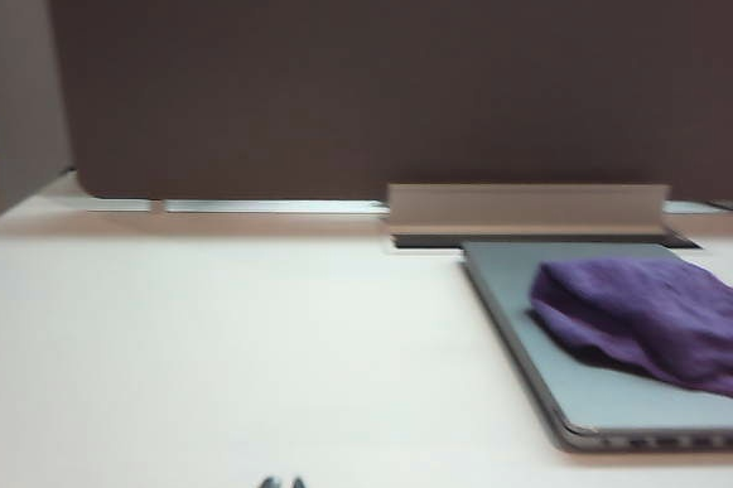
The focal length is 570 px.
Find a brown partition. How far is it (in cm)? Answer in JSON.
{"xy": [367, 81], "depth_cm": 74.8}
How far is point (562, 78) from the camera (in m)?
0.744
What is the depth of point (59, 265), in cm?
65.9
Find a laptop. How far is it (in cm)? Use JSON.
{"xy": [519, 309], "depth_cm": 50.6}
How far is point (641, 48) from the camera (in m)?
0.728
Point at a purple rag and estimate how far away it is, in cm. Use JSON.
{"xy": [639, 314], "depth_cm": 42.3}
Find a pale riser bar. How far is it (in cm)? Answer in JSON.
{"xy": [525, 208], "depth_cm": 78.9}
